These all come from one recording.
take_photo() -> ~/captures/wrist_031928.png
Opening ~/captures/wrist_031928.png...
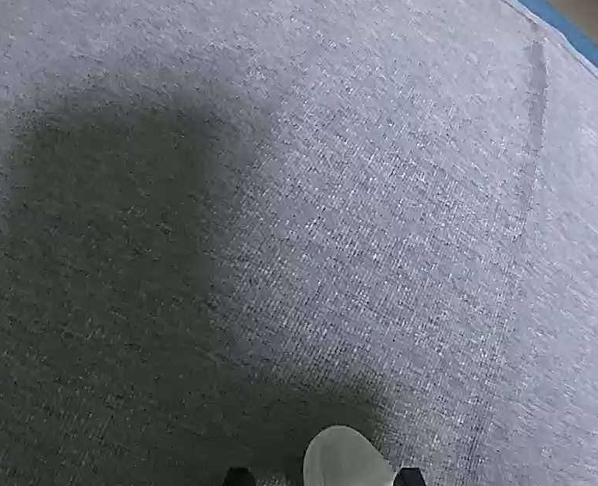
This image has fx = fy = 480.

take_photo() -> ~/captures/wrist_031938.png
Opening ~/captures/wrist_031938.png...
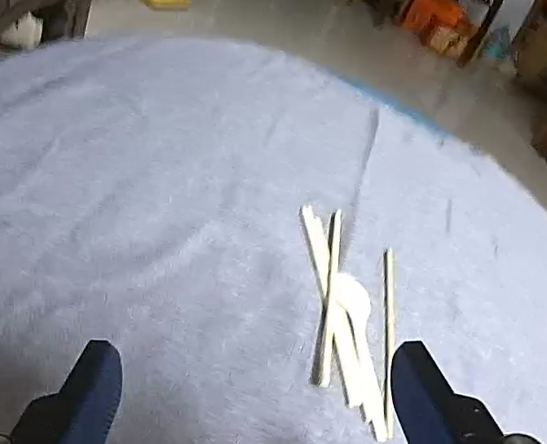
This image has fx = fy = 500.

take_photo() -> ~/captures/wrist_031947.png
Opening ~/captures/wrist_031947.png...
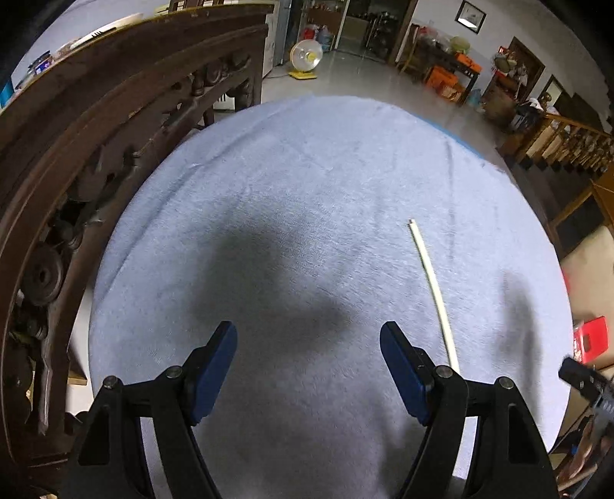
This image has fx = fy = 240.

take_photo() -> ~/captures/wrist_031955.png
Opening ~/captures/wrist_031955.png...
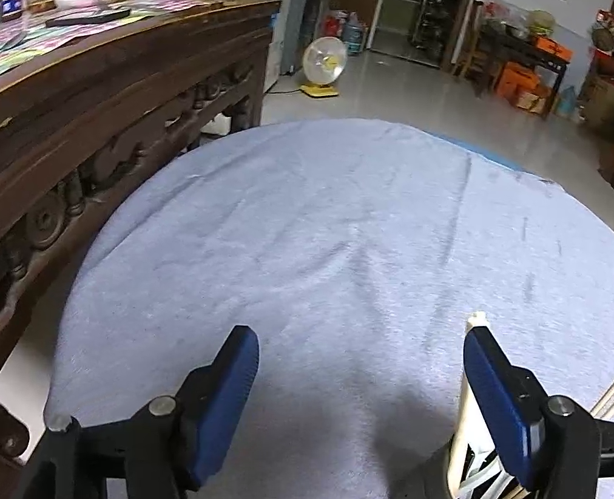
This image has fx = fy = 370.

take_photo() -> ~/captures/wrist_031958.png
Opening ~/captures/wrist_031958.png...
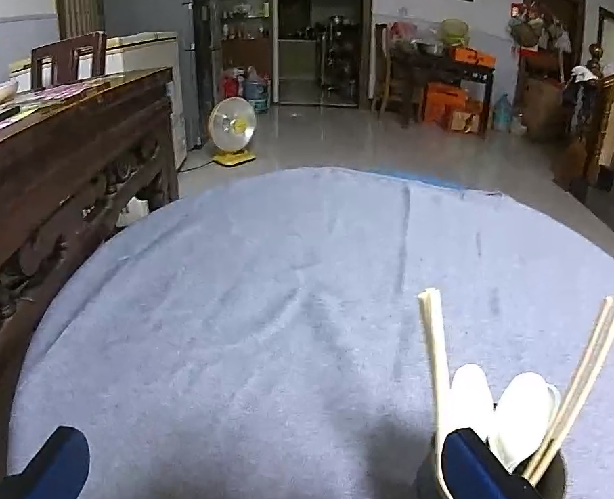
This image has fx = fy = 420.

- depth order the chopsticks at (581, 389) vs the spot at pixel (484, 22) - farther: The spot at pixel (484, 22)
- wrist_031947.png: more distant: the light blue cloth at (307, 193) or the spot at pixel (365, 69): The spot at pixel (365, 69)
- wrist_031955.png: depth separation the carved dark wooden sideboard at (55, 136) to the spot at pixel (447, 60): 349.4 cm
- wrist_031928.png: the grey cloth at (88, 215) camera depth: 12.4 cm
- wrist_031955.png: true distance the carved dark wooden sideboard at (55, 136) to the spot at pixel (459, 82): 420.2 cm
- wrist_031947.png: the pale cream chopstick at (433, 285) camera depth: 21.0 cm
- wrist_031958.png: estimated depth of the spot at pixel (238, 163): 258.8 cm
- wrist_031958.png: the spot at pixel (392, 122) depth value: 388.9 cm
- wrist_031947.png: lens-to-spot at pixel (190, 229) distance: 19.7 cm
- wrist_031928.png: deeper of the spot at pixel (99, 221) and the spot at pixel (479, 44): The spot at pixel (479, 44)
